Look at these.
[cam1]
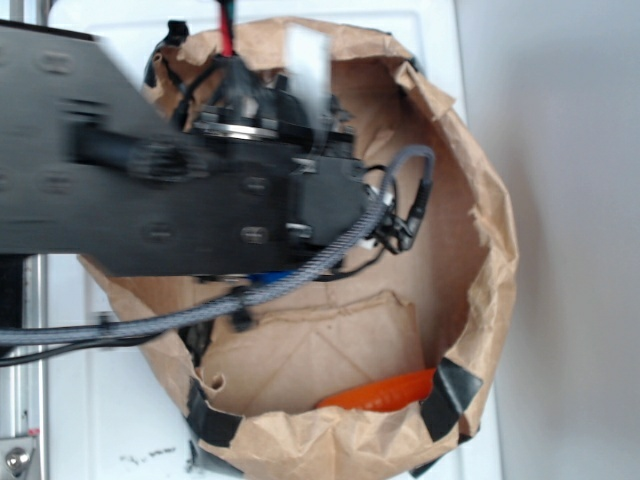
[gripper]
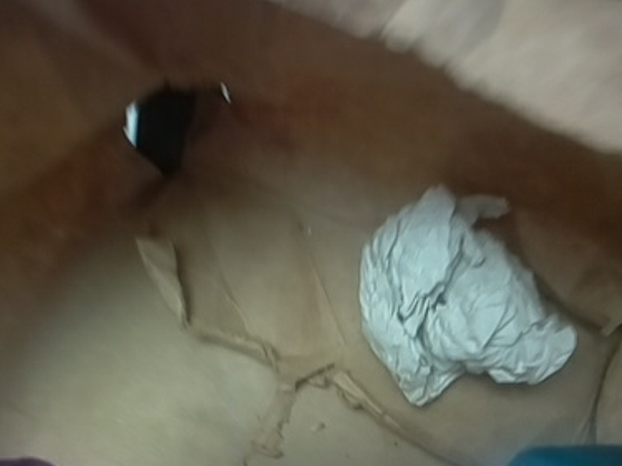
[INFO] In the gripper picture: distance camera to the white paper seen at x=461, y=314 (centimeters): 14.7
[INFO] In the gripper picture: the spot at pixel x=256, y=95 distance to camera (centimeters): 16.5
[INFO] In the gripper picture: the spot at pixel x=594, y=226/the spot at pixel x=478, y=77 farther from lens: spot at pixel x=594, y=226
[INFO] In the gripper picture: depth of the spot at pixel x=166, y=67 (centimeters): 12.8
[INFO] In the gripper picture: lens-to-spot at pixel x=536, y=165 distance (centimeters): 15.5
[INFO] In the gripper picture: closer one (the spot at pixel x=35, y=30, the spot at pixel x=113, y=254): spot at pixel x=35, y=30
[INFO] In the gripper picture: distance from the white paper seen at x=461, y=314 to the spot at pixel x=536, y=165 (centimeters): 4.6
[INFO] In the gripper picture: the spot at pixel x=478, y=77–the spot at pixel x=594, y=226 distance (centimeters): 9.7
